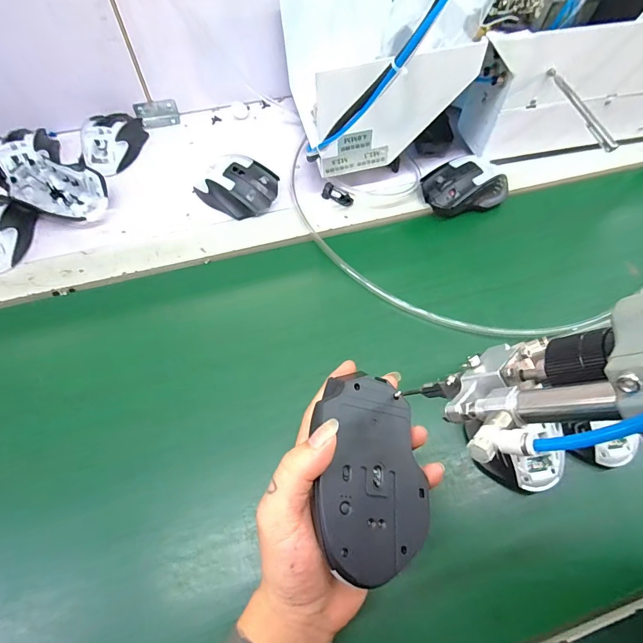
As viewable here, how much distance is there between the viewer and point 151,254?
1.429 ft

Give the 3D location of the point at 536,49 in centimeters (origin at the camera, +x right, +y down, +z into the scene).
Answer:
(22.5, -28.3, 39.7)

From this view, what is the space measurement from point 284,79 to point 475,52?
0.292m

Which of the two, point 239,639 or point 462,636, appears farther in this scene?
point 462,636

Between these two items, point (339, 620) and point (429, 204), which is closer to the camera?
point (339, 620)

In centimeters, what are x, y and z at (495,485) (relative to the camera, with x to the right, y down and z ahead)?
(14.7, 13.9, 32.1)

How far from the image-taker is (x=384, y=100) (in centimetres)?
40.1

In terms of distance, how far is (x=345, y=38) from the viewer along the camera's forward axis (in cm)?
48.0

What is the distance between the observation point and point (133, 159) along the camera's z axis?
52.1 centimetres

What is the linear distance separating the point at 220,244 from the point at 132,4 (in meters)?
0.311

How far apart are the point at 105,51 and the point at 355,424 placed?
0.567 metres

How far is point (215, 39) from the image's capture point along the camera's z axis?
511 mm

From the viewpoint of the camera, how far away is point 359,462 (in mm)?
223

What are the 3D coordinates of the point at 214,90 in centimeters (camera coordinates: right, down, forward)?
(-15.9, -34.5, 56.8)

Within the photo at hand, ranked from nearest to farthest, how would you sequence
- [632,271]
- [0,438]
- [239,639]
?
[239,639] < [0,438] < [632,271]

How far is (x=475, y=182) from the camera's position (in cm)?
44.9

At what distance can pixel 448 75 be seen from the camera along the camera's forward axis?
39.9 cm

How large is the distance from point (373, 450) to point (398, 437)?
21 mm

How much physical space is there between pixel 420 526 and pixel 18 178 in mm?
559

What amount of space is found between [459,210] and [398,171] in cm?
10.5

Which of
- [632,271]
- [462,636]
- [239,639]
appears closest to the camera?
[239,639]

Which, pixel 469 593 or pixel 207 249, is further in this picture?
pixel 207 249

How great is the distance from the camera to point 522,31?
0.380 m
